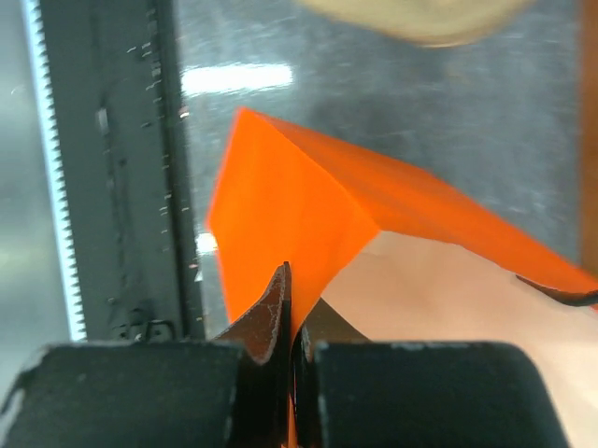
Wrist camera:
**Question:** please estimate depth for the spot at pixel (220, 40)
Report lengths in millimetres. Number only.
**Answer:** 389

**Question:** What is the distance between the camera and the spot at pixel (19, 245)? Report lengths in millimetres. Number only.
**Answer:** 405

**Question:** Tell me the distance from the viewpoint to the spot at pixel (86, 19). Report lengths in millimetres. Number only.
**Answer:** 378

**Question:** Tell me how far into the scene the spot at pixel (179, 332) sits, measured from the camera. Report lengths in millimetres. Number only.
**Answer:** 426

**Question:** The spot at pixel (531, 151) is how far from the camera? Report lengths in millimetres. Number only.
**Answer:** 420

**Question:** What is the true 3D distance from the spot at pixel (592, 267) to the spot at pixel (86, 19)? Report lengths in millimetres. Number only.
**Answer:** 625

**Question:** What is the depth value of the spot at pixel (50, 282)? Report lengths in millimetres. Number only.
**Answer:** 412

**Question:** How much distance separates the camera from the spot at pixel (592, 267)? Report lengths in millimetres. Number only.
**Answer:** 421

